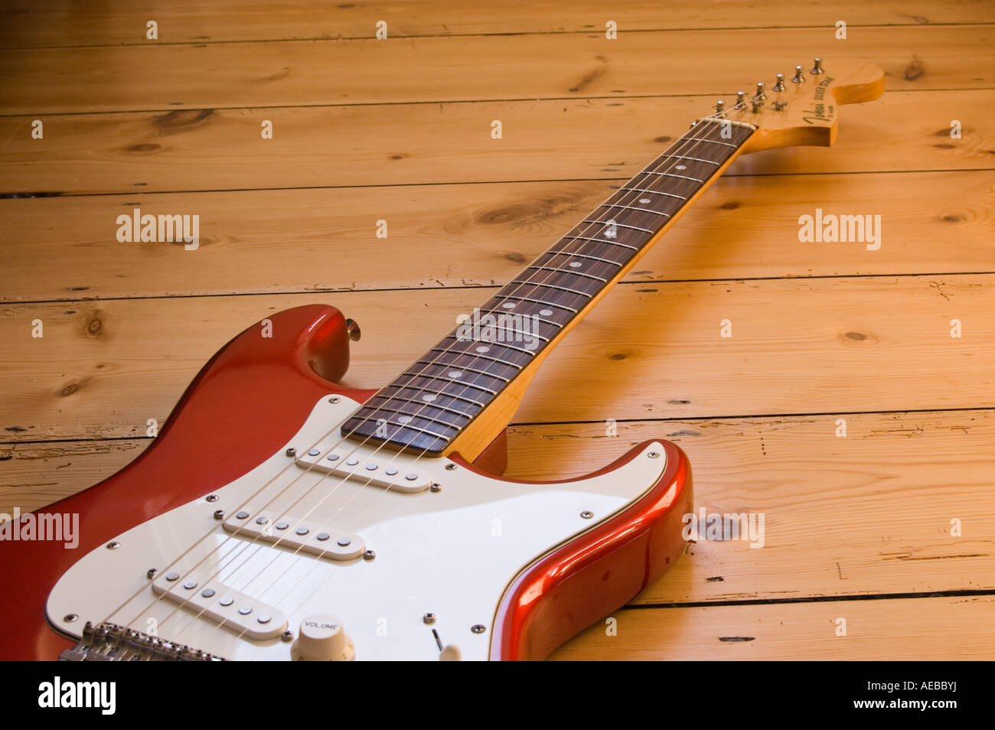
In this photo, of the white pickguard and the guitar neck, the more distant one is the guitar neck.
